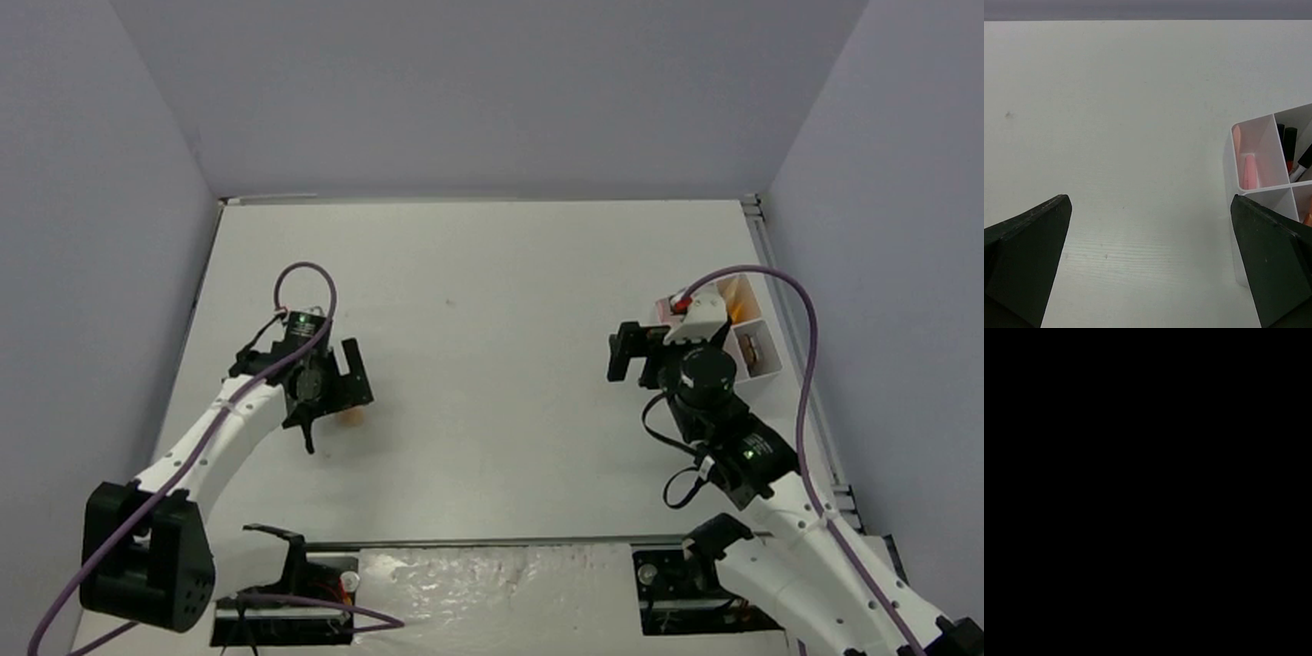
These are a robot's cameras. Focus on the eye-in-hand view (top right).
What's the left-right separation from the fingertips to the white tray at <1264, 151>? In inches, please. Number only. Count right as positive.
+6
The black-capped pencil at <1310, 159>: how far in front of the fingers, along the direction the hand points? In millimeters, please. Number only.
116
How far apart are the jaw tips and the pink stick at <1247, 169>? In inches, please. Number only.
10
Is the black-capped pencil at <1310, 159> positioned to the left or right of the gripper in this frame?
right
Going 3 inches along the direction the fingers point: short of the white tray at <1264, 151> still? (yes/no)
yes
